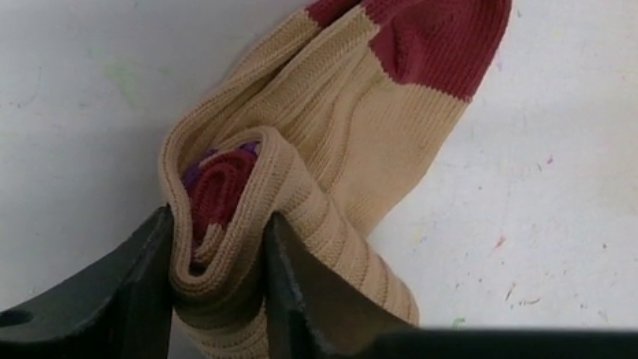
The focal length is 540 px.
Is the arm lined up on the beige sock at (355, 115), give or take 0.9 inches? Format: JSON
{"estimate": false}
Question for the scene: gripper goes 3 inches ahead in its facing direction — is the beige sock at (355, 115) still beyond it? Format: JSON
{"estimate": false}
